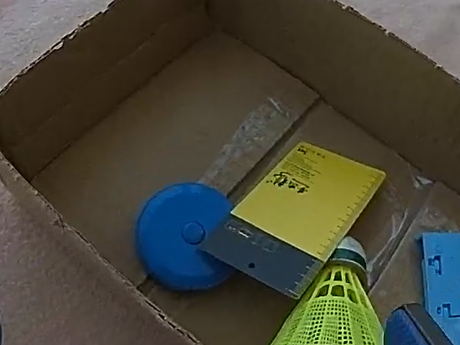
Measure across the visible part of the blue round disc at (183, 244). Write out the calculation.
True size ≈ 4.9 cm
Edge pixels: (181, 183), (185, 291)
Size in pixels = sqrt((185 - 181)^2 + (291 - 183)^2) = 108 px
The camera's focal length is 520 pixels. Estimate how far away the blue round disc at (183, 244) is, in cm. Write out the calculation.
Depth = focal length * true size / size in pixels = 520 * 4.9 / 108 = 23.6 cm
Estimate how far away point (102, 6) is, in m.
0.325
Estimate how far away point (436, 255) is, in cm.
23.1
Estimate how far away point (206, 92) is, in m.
0.286
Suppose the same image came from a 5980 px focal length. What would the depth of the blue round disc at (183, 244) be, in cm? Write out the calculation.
Depth = focal length * true size / size in pixels = 5980 * 4.9 / 108 = 271.3 cm
